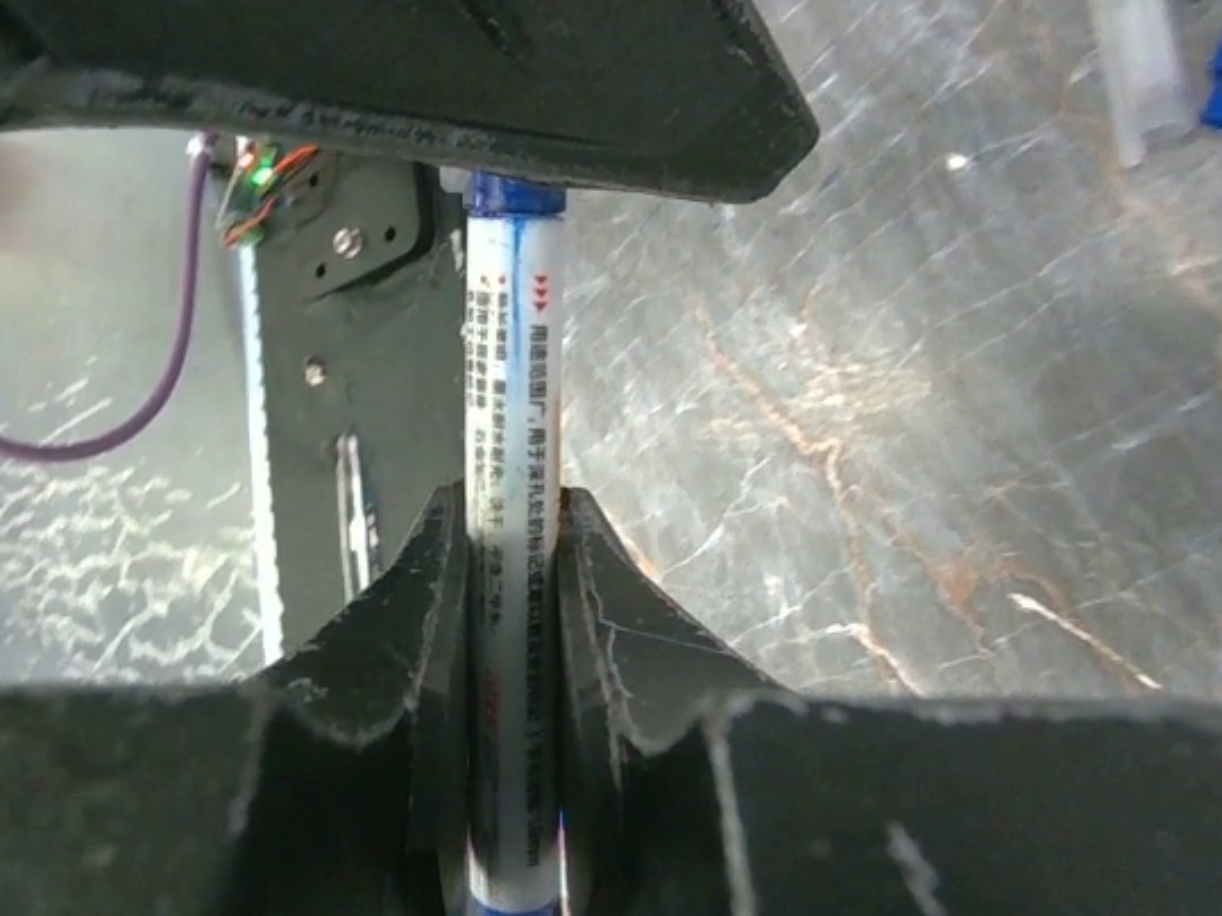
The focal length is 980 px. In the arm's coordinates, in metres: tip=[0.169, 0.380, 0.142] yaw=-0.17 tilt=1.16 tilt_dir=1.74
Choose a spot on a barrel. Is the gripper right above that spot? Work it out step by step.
Barrel: at (504, 440)
Spot straight below the gripper: (845, 526)
Error right in the image ≈ 0.022 m (as if seen from straight overhead; perspective puts the point's pixel left of the landing spot)
Error up in the image ≈ 0.006 m
Image right, in the arm's axes = (cos(yaw), sin(yaw)) = (cos(-0.17), sin(-0.17)) = (0.986, -0.169)
Image up, in the arm's axes = (-sin(yaw), cos(yaw)) = (0.169, 0.986)
Move = error right × image right + error up × image up = 0.022 × (0.986, -0.169) + 0.006 × (0.169, 0.986) = (0.023, 0.002) m
New position = tip + move = (0.169, 0.380) + (0.023, 0.002) = (0.192, 0.382) m
Distance to move = √(0.023² + 0.002²) = 0.023 m
Lined up (within 0.02 m)? 0.023 ≥ 0.02, so no
